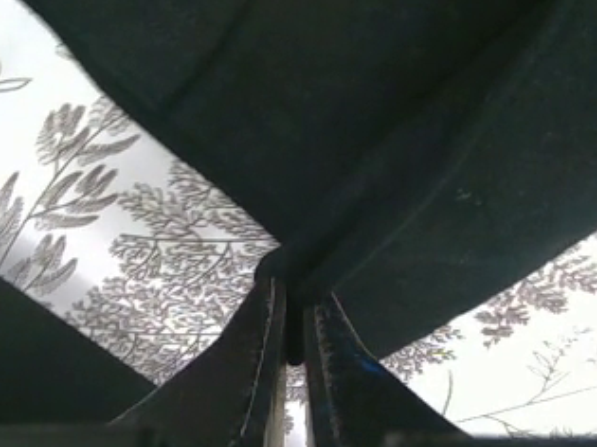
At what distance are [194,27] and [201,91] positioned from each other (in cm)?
1.6

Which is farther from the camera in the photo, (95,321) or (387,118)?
(95,321)

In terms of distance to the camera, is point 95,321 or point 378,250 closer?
point 378,250

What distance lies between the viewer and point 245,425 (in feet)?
0.271

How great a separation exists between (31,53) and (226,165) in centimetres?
5.4

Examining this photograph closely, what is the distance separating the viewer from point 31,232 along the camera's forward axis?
0.203 metres

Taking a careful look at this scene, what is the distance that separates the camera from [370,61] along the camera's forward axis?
0.174 meters

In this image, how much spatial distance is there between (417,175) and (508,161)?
0.023m

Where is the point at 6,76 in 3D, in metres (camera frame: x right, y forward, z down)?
(-0.071, 0.180, -0.036)

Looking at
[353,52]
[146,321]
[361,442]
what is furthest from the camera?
[146,321]

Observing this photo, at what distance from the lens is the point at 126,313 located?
0.711ft

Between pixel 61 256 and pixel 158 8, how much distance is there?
0.253 ft

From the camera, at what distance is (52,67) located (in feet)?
0.586

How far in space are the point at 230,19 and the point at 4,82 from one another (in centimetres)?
5.9

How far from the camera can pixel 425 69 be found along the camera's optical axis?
0.174m

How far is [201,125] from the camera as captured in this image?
0.184 m

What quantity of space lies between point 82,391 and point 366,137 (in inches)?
3.64

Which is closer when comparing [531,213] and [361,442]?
[361,442]

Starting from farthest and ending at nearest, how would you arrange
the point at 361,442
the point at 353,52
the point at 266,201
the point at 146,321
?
the point at 146,321, the point at 266,201, the point at 353,52, the point at 361,442

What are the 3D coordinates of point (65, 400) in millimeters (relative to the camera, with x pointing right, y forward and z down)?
(-55, 175, 42)

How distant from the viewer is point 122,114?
0.605 ft

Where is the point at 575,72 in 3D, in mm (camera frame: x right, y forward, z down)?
(64, 169, -35)

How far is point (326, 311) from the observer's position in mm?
125
